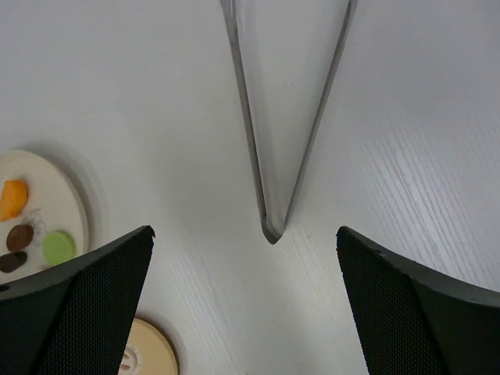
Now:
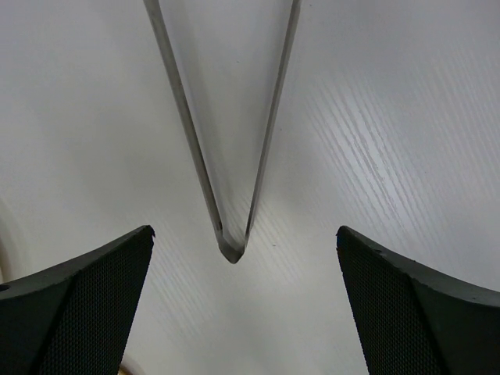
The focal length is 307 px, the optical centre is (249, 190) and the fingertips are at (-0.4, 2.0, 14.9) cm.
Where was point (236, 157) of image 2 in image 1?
[284, 157]
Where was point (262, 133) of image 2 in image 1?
[307, 133]
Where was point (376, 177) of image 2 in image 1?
[403, 184]
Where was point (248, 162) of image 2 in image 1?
[292, 161]
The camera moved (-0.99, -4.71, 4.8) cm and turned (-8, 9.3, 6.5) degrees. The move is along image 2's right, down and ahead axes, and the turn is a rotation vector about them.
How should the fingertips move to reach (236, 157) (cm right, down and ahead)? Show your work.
Match in image 1: (284, 157)
Lens distortion: small
Without the rotation = (284, 157) rotated by (8, -9.3, -6.5) degrees = (228, 112)
Shift in y = 112 - 157 = -45 px
Pixels from centre = 112 - 190 = -78 px
Depth = (focal length × move down - pixels from centre × move ahead) / shift = (307 × (-4.71) - (-78) × 4.8) / (-45) = (-1445.97 - (-374.4)) / (-45) = -1071.57 / (-45) = 23.8 cm
Right of the camera = (x - centre x) × depth / focal length = (236 - 249) × 23.8 / 307 = -1.0 cm
Down from the camera = (y - centre y) × depth / focal length = (157 - 190) × 23.8 / 307 = -2.6 cm
Offset = (right, down, depth) - fingertips = (-1.0, -2.6, 23.8) - (-0.4, 2.0, 14.9) = (-0.6, -4.6, 8.9) cm
Is that point where the fingertips would close? no
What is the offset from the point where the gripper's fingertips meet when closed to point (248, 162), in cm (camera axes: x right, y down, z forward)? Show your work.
Match in image 1: (292, 161)
Lens distortion: small
Without the rotation = (292, 161) rotated by (8, -9.3, -6.5) degrees = (236, 115)
Shift in y = 115 - 162 = -47 px
Pixels from centre = 115 - 190 = -75 px
Depth = (focal length × move down - pixels from centre × move ahead) / shift = (307 × (-4.71) - (-75) × 4.8) / (-47) = (-1445.97 - (-360)) / (-47) = -1085.97 / (-47) = 23.1 cm
Right of the camera = (x - centre x) × depth / focal length = (248 - 249) × 23.1 / 307 = -0.1 cm
Down from the camera = (y - centre y) × depth / focal length = (162 - 190) × 23.1 / 307 = -2.1 cm
Offset = (right, down, depth) - fingertips = (-0.1, -2.1, 23.1) - (-0.4, 2.0, 14.9) = (0.3, -4.1, 8.2) cm
Is that point where the fingertips would close? no
